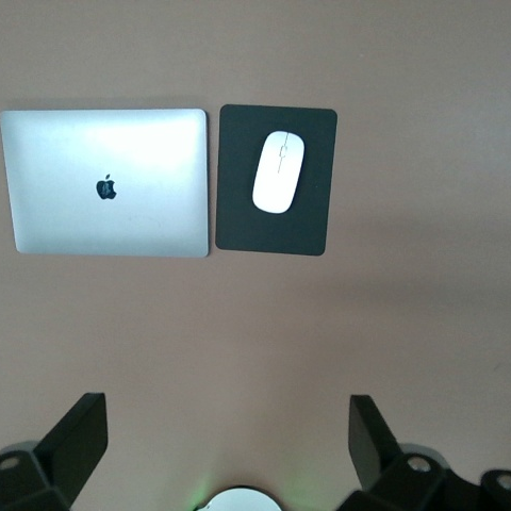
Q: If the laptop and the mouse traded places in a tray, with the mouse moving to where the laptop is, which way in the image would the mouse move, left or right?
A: left
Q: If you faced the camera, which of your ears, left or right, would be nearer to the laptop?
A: right
